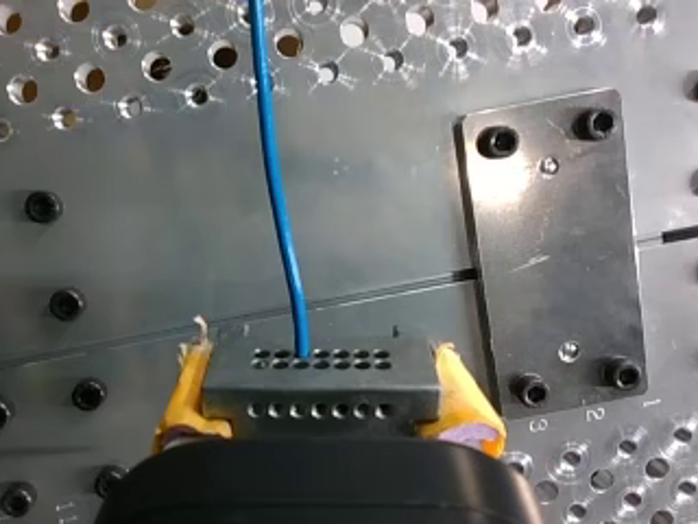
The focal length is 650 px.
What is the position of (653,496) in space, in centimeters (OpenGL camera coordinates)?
(10.5, -8.1, -23.3)

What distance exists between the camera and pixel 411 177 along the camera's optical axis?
0.683 feet

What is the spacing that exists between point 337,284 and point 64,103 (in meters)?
0.099

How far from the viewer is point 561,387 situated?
0.218 metres

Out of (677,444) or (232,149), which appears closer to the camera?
(232,149)

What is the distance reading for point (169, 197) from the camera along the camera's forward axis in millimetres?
200

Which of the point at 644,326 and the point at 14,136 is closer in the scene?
the point at 14,136

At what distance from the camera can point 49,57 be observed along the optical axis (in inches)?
7.50

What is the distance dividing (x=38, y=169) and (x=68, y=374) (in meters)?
0.064

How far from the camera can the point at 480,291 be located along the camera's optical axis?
21.4 centimetres

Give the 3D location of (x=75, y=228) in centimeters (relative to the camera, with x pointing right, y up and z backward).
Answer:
(-8.4, 1.0, -19.8)

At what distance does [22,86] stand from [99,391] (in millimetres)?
95

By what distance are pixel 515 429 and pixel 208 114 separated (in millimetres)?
143

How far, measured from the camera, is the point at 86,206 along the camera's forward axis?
19.7 cm

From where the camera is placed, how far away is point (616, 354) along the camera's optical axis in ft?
0.717

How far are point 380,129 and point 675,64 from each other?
0.094m

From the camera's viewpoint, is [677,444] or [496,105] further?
[677,444]

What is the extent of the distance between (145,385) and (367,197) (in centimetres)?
9.3

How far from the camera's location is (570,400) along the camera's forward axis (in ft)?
0.718

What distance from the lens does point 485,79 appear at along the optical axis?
0.679 feet

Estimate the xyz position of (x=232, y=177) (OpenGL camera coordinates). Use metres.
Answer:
(-0.036, 0.026, -0.201)
